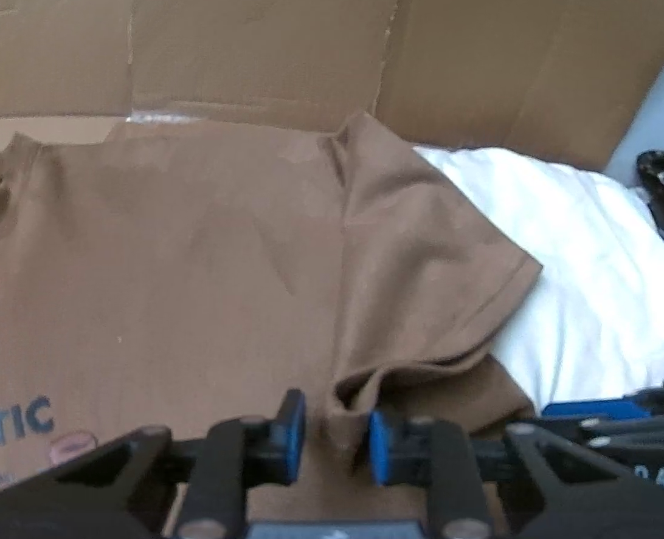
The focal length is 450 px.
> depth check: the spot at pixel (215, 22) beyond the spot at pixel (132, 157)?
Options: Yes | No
Yes
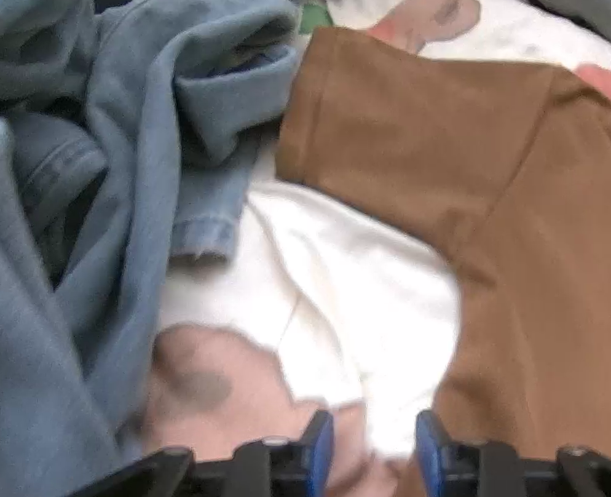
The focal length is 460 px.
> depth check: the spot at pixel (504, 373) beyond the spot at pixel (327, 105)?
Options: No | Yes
No
